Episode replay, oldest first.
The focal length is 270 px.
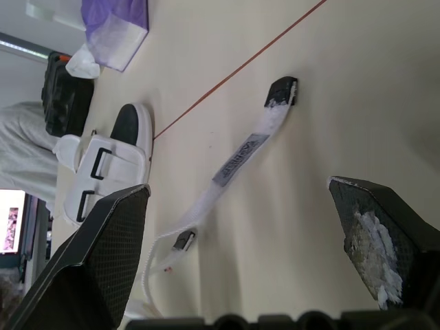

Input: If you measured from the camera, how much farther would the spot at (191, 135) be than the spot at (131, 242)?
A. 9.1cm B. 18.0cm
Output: B
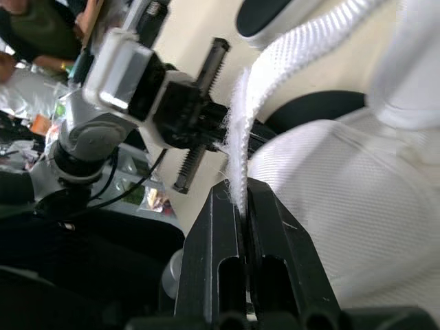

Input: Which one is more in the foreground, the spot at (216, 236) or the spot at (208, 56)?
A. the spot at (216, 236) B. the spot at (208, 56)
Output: A
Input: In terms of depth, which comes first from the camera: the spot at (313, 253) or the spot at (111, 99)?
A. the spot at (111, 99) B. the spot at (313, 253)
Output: B
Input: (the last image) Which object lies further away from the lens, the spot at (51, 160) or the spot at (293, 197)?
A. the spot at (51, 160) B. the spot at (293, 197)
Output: A
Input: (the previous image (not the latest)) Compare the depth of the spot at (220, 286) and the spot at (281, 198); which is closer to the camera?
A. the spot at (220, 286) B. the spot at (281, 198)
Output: B
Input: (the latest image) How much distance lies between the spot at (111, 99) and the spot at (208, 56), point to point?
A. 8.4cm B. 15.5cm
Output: A
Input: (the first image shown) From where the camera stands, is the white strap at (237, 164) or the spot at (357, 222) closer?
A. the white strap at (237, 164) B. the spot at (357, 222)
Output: B
